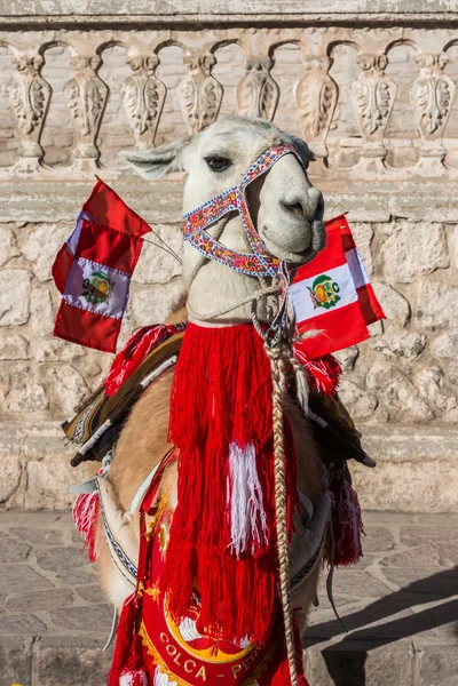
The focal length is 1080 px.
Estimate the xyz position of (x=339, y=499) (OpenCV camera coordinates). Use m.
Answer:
(0.38, 0.54, 3.72)

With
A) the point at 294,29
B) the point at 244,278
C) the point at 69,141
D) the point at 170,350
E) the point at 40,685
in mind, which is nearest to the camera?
the point at 244,278

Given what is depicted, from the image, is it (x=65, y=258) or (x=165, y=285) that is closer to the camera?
(x=65, y=258)

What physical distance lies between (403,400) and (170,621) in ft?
10.5

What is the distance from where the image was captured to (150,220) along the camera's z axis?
566 centimetres

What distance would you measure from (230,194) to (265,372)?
0.42 m

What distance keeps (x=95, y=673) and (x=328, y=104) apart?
315 cm

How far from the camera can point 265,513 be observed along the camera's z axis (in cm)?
252

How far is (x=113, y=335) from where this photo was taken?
3.33 m

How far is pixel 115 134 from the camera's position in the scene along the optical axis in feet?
27.6

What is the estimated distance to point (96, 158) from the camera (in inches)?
227

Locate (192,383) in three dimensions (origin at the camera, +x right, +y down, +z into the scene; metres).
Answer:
(-0.08, 0.09, 2.48)

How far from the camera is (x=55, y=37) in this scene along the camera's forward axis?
5.62 meters

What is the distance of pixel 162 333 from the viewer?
3.37 meters

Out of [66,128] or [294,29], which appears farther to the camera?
[66,128]

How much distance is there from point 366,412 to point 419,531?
0.69m

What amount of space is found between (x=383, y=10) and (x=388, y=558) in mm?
2761

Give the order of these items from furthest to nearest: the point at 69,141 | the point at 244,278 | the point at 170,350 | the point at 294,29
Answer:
the point at 69,141 → the point at 294,29 → the point at 170,350 → the point at 244,278

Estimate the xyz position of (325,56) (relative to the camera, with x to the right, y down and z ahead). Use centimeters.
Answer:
(50, -150, 561)

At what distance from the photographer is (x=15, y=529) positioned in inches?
214

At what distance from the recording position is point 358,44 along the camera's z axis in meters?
5.60

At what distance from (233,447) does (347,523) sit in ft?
4.34

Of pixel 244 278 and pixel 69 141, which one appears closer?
pixel 244 278
